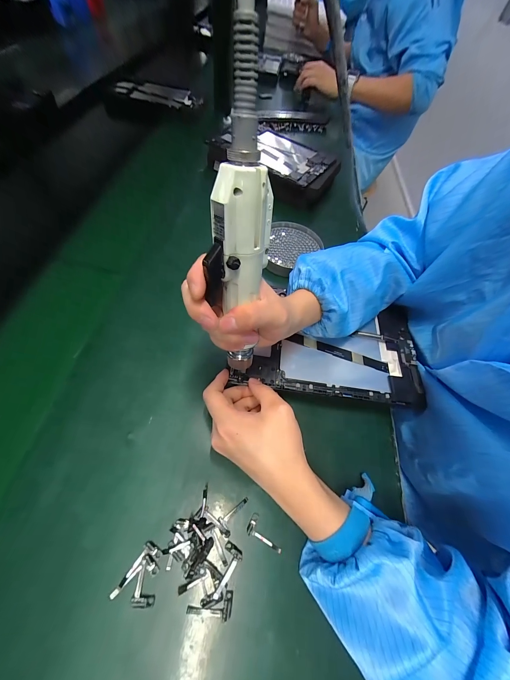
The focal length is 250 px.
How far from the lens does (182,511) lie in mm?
247

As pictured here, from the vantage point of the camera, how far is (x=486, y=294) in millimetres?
255

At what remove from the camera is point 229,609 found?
0.21 meters

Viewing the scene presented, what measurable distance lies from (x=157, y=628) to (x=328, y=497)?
0.17 meters

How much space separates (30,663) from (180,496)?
13.7 centimetres

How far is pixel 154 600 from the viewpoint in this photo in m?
0.21

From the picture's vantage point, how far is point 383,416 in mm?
321

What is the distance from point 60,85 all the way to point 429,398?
5.660 feet

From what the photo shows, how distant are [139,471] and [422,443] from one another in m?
0.31

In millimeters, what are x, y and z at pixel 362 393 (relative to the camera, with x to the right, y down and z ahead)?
(130, 65, 301)

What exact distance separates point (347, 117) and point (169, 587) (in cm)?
42.8

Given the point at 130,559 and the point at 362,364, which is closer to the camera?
the point at 130,559

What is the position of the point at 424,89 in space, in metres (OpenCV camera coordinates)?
(0.517, -0.760, 0.755)

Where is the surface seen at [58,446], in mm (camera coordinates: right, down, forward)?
(-193, 106, 257)

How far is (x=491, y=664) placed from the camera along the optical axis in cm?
16.1

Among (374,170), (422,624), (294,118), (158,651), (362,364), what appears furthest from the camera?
(374,170)

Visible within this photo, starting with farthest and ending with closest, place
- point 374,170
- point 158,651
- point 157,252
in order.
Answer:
1. point 374,170
2. point 157,252
3. point 158,651

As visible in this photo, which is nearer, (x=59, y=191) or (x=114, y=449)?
(x=114, y=449)

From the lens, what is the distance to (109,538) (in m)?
0.23

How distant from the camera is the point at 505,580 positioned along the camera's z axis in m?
0.19

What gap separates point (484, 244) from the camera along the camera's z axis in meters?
0.24

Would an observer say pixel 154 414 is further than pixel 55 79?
No

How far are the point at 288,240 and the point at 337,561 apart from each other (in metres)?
0.43
